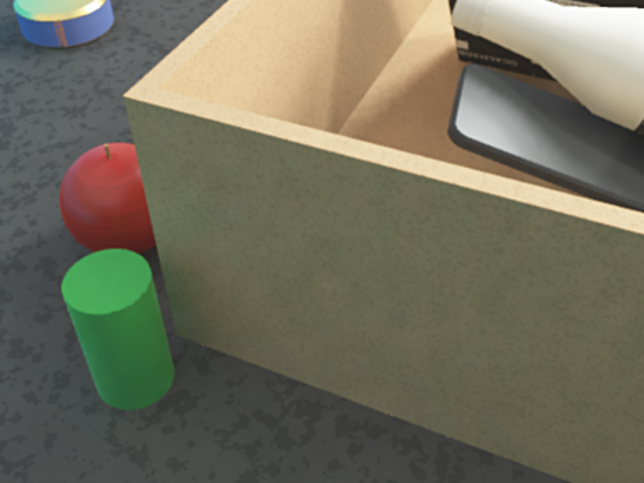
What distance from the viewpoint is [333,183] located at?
0.323 meters

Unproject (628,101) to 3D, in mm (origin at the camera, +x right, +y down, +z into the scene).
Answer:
(159, -73, 401)

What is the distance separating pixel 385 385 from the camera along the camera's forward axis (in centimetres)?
40.5

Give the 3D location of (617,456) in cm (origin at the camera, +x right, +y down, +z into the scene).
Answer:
(13.7, 10.0, 36.3)

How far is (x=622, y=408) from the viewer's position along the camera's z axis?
0.340 meters

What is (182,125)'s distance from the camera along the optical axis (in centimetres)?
33.9

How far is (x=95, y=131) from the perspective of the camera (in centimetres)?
60.8

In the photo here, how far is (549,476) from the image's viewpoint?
394 millimetres

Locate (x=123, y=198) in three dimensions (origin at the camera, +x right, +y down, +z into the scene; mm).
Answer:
(-120, -26, 462)

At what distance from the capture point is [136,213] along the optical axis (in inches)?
18.34

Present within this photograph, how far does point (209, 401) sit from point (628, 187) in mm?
250

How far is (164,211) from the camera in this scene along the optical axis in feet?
1.264

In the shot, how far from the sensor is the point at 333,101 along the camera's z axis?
0.567 m
